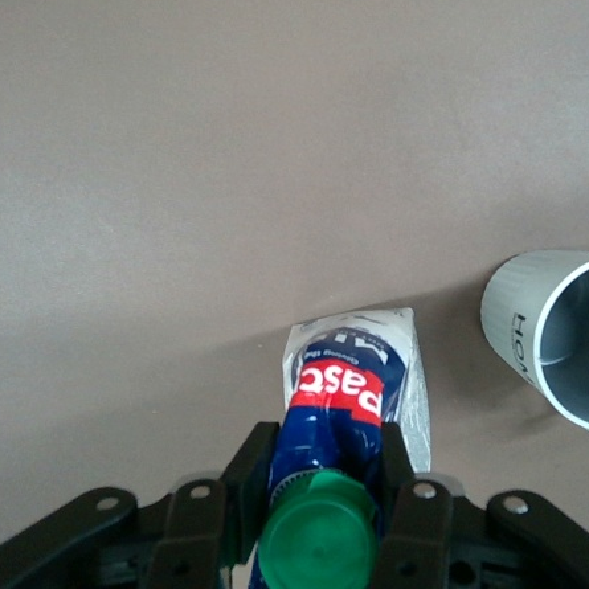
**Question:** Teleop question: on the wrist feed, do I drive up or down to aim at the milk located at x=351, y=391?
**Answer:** Up

